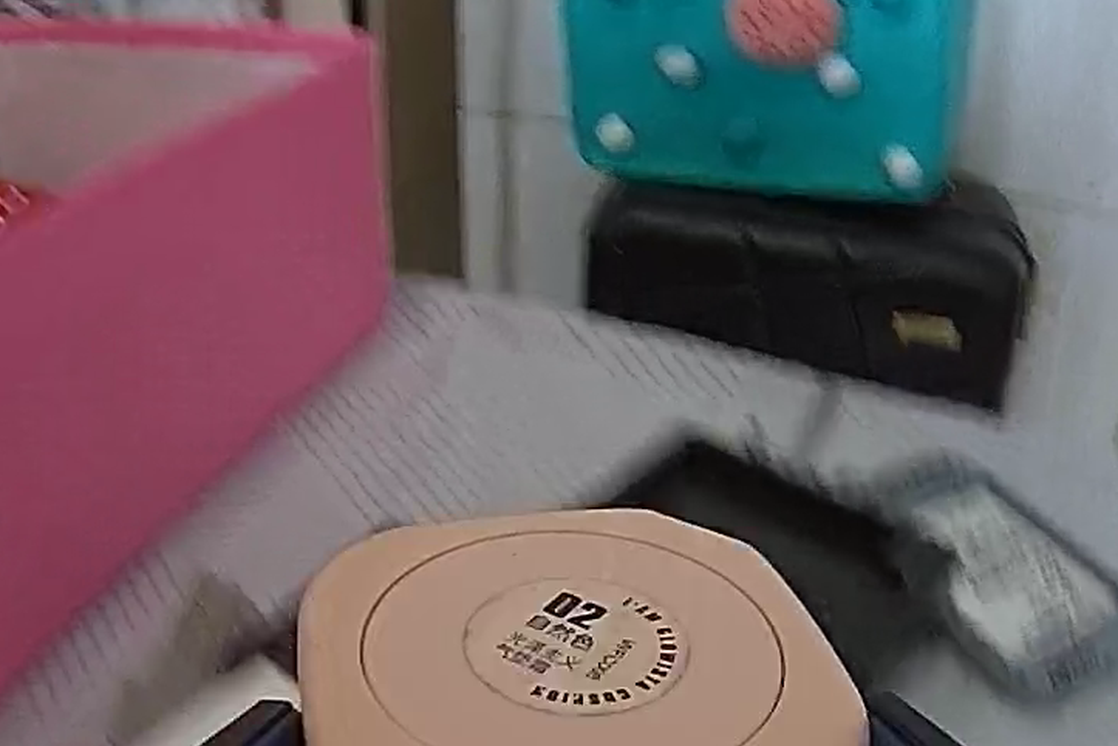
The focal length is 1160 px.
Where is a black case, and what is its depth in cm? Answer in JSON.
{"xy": [804, 287], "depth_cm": 85.7}
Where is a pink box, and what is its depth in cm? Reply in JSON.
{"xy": [0, 379], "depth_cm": 24.9}
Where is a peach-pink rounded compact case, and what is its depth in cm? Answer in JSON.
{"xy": [580, 697], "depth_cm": 11.9}
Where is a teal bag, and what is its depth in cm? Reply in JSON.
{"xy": [766, 70], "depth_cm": 82.8}
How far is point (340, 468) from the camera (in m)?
0.349
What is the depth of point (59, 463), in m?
0.273
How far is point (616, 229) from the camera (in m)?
0.890
